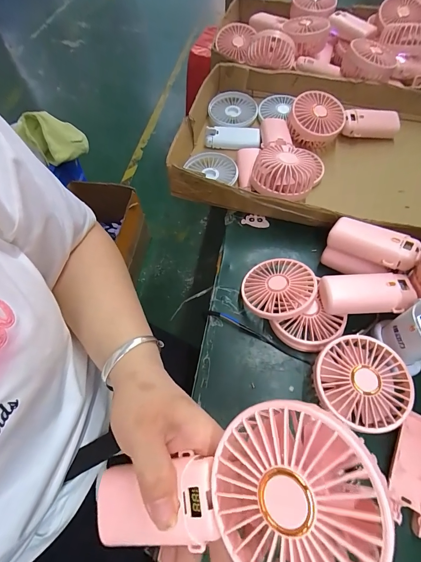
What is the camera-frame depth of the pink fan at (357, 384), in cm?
30.4
